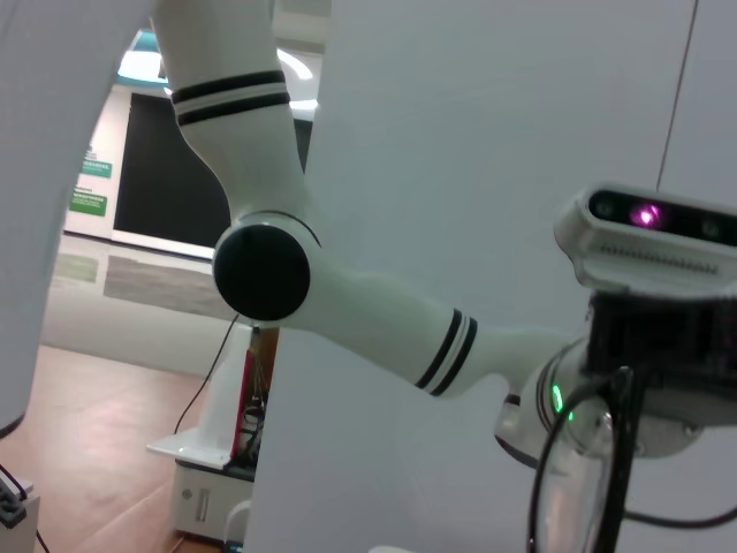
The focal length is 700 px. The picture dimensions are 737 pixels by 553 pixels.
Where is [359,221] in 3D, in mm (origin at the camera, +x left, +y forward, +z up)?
(17, 704, 58)

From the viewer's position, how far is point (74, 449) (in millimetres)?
2082

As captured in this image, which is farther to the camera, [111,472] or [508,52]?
[111,472]

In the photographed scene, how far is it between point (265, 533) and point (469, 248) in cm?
36.7

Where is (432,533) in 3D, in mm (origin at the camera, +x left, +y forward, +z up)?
(-57, 713, -259)

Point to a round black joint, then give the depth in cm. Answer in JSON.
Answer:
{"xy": [263, 271], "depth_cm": 38.3}

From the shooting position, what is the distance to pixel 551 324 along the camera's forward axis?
675 mm

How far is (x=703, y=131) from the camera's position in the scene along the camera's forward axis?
66.4 cm

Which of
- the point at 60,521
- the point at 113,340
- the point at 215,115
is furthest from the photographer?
the point at 113,340

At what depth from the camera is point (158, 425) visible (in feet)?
7.848

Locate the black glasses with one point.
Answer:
(582, 485)

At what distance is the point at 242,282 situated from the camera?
383mm

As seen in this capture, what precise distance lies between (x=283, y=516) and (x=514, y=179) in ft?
1.375

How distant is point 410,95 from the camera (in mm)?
698

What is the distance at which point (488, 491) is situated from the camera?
0.701 m

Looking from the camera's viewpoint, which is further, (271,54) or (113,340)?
(113,340)

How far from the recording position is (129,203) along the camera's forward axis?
348.1cm

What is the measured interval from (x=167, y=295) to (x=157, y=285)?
0.086 meters

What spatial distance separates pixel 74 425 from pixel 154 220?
1437 mm
